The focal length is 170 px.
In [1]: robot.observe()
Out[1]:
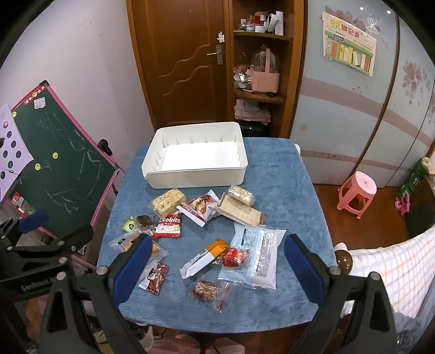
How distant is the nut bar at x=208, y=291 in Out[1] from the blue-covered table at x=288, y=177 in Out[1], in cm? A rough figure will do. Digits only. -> 42
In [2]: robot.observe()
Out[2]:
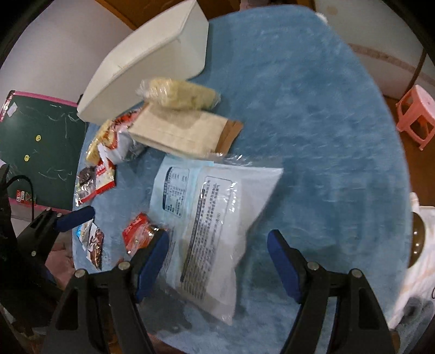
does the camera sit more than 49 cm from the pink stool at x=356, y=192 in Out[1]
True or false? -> true
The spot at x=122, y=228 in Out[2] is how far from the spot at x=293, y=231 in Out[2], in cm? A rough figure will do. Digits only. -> 23
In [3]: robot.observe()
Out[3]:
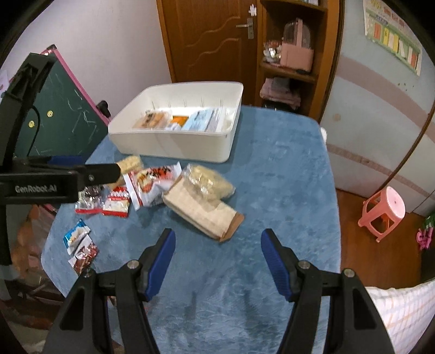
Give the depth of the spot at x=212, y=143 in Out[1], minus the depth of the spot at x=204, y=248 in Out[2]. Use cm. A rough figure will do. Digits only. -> 52
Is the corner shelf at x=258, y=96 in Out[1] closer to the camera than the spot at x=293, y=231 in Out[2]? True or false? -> false
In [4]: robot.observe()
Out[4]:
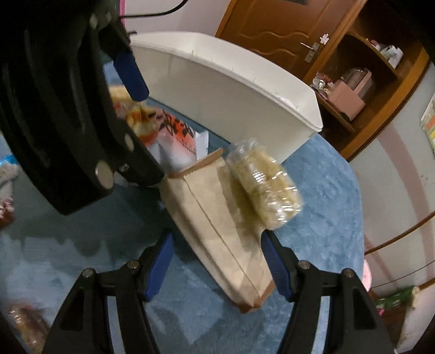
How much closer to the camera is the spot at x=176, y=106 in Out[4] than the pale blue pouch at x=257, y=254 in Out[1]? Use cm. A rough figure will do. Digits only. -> 14
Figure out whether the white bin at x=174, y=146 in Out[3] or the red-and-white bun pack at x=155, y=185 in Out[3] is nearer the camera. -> red-and-white bun pack
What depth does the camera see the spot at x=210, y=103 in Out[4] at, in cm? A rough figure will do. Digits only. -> 18
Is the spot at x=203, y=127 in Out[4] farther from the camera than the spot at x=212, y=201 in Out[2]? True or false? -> true
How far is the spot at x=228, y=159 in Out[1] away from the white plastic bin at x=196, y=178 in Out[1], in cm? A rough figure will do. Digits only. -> 17
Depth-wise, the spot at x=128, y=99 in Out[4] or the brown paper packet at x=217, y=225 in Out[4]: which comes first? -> brown paper packet at x=217, y=225 in Out[4]
